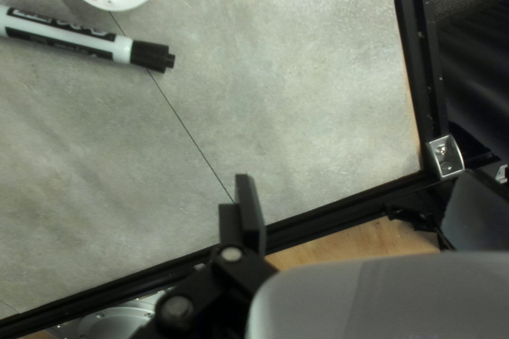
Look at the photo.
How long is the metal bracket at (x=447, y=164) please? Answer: I'd put the metal bracket at (x=447, y=164) at 3.3 cm.
